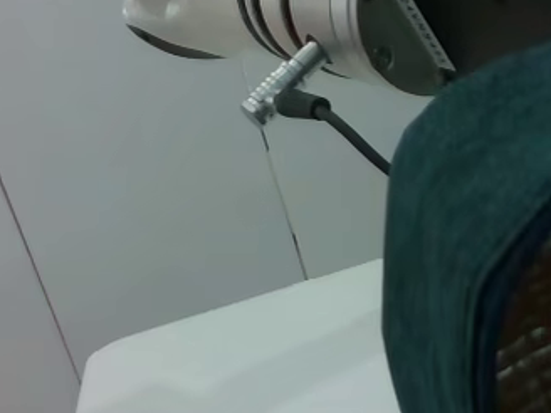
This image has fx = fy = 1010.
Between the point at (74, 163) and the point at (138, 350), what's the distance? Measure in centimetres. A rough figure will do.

Looks like 81 centimetres.

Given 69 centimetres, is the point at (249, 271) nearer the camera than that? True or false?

False

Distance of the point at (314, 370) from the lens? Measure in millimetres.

Somewhere near 566 millimetres.

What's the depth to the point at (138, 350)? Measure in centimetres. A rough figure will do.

The camera is 67 centimetres from the point at (138, 350).

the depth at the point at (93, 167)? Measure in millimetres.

Looks like 1449 millimetres.

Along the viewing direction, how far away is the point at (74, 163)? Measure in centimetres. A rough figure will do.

145 centimetres from the camera.

